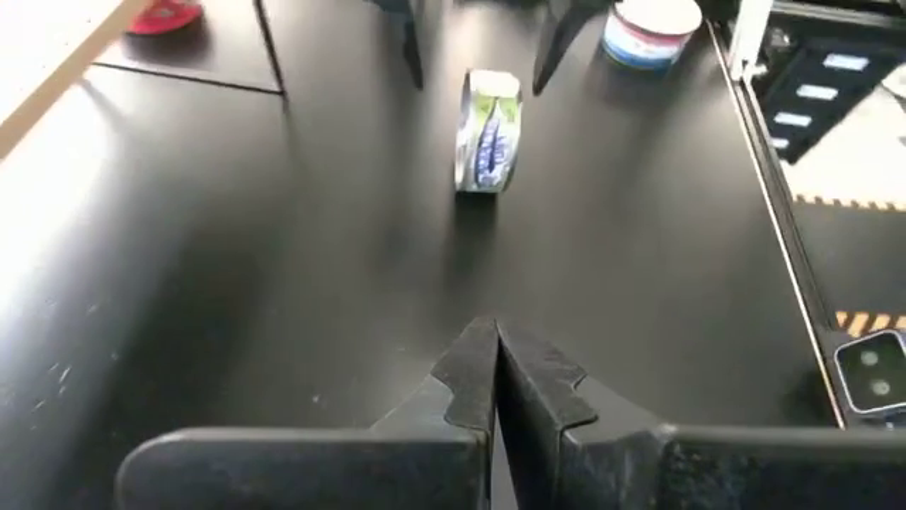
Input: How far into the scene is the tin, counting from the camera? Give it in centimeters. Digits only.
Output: 29.3
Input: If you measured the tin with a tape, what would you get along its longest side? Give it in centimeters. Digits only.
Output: 8.1
